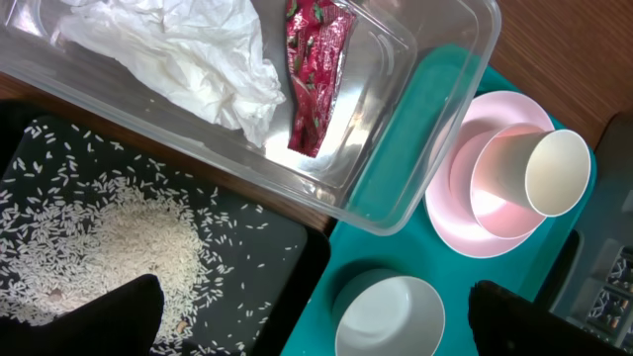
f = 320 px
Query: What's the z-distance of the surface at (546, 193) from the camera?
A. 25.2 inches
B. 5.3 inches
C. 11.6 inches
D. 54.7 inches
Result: C
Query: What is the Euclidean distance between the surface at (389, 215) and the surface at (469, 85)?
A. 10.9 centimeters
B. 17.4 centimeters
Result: A
